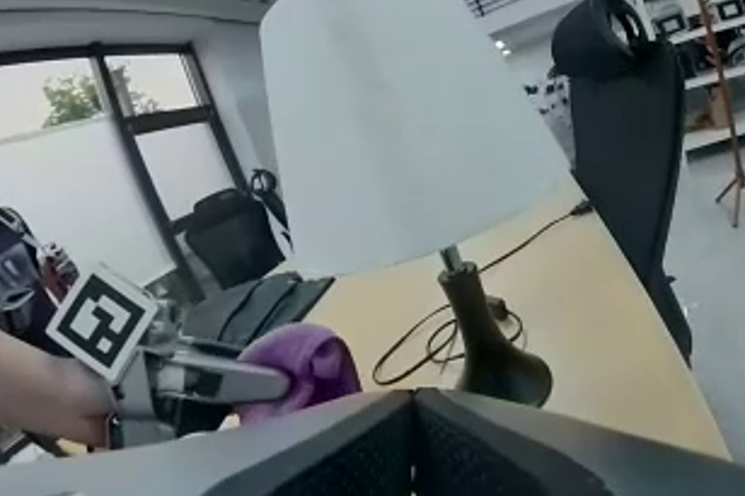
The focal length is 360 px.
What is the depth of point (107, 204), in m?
2.105
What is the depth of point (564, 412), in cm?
27.1
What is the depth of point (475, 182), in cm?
18.1
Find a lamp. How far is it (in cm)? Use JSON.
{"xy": [400, 124], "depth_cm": 18.2}
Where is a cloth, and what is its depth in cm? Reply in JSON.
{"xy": [301, 373], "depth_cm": 26.9}
